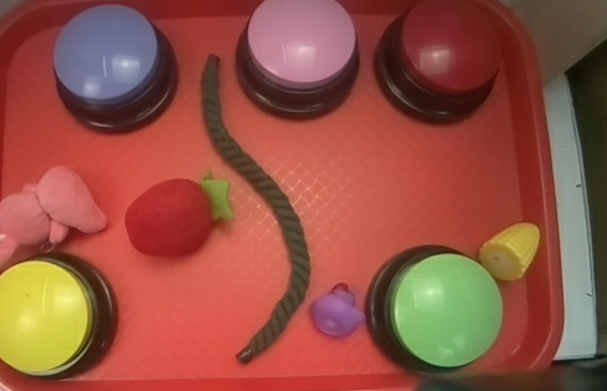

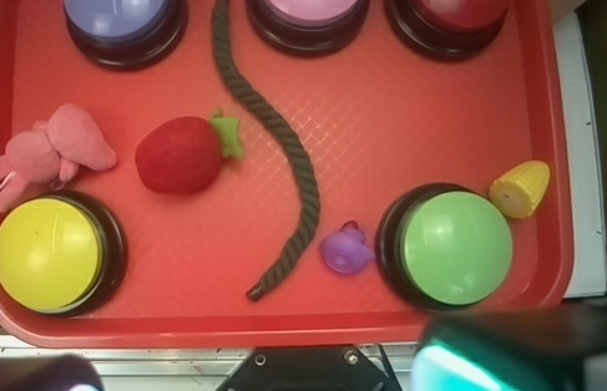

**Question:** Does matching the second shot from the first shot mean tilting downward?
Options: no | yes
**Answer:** yes

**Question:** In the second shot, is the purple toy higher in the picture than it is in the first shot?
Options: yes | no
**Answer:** yes

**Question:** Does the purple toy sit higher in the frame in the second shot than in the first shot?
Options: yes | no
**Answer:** yes

